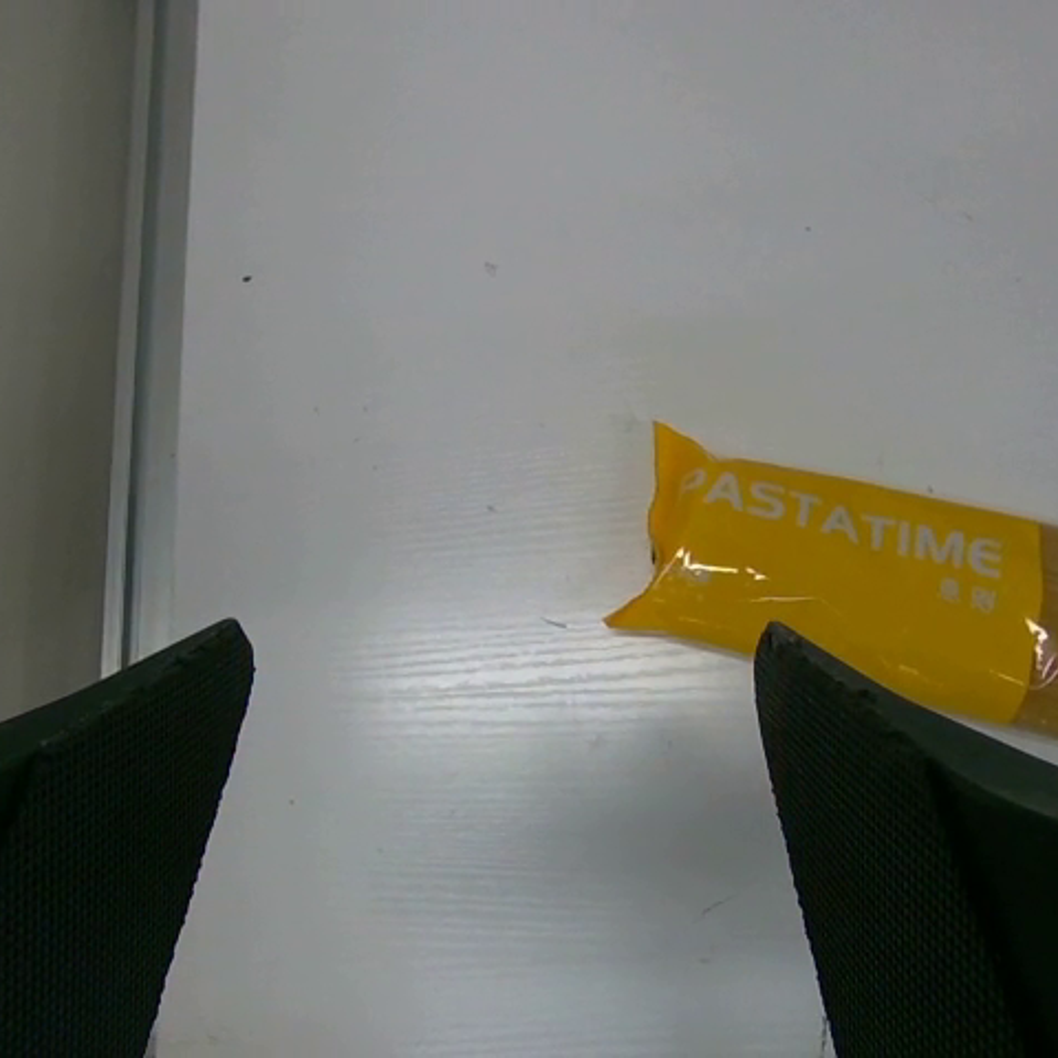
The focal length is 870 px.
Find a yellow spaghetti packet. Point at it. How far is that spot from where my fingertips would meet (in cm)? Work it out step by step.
Where the fingertips would meet: at (495, 634), depth ~ 14.9 cm
Yellow spaghetti packet: at (915, 589), depth ~ 32.0 cm
Forward = object depth - fingertip depth = 32.0 - 14.9 = 17.1 cm
Right of the fingertips ~ 14.9 cm
Down from the fingertips ~ 0.3 cm
Straight-line distance = sqrt(forward**2 + right**2 + down**2) = sqrt(17.1**2 + 14.9**2 + 0.3**2) = 22.7 cm
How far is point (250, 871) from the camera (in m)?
0.360
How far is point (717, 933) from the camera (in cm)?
33.3
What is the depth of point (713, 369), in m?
0.379
